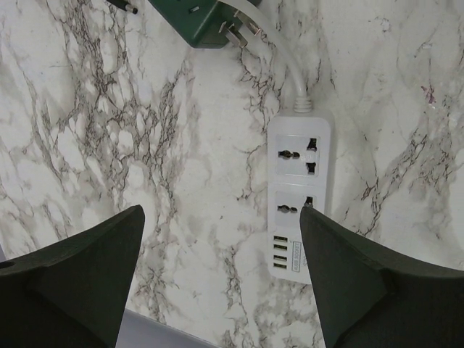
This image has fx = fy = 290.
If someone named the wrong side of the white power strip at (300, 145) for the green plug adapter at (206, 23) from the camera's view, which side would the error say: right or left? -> right
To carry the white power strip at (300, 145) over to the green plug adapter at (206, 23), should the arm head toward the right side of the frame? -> no
